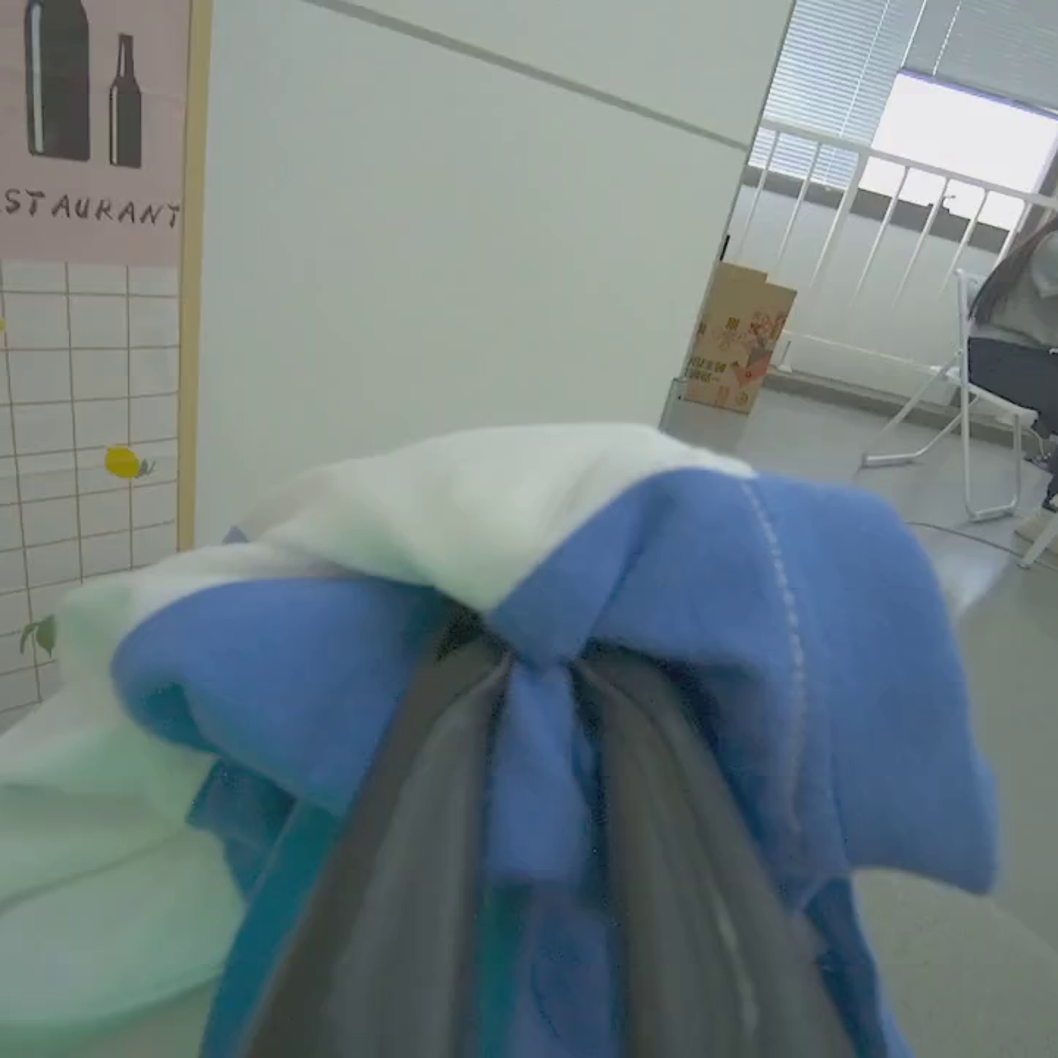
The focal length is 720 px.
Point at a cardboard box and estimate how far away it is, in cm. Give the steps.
Position in the image: (747, 303)
Endpoints: (714, 405), (758, 272)
Span in pixels = sqrt((758 - 714)^2 + (405 - 272)^2) = 140 px
Real span ≈ 54.9 cm
Depth = focal length * real span / span in pixels = 720 * 54.9 / 140 = 282.3 cm
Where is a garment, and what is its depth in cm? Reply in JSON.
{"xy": [1035, 318], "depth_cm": 255.4}
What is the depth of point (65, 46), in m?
0.538
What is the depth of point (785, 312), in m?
2.852
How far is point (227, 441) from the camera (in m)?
0.998
